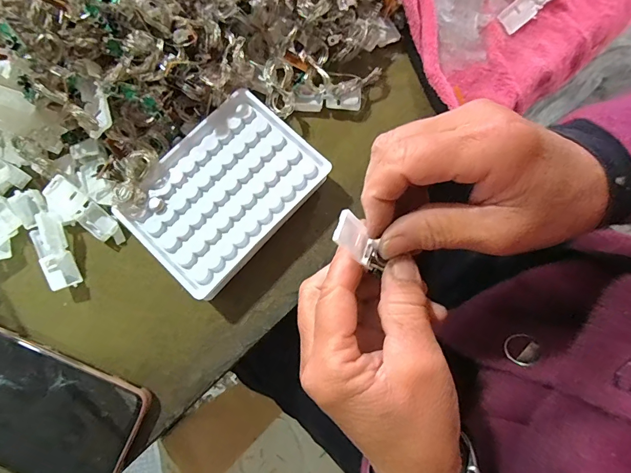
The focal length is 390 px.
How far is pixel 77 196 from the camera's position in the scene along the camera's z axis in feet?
0.931

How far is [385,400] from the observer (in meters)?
0.181

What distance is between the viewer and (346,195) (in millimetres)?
303

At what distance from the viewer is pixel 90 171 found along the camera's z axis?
288 millimetres

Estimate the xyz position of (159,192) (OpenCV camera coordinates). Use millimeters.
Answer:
(-110, -31, 272)

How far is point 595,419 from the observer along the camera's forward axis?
214 mm

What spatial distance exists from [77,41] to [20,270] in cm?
16.9

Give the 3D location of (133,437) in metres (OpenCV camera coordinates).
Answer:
(-0.121, 0.134, 0.256)

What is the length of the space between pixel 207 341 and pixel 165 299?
0.147ft

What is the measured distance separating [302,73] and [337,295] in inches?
7.41

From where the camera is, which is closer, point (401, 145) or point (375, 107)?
point (401, 145)

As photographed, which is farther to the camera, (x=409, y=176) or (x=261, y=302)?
(x=261, y=302)

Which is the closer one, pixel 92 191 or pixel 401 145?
pixel 401 145

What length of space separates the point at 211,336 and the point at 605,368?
25.0 centimetres

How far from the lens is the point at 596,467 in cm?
20.2

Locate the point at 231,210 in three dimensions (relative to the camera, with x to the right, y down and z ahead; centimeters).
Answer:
(-5.9, -1.8, 27.0)

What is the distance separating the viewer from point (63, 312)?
28.0cm

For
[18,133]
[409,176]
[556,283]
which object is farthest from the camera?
[556,283]

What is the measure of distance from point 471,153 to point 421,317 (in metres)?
0.082

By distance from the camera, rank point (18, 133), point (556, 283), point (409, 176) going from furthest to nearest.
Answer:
point (556, 283), point (18, 133), point (409, 176)

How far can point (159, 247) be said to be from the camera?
265mm

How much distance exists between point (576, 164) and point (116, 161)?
283 millimetres

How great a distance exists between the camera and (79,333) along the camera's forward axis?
279 millimetres
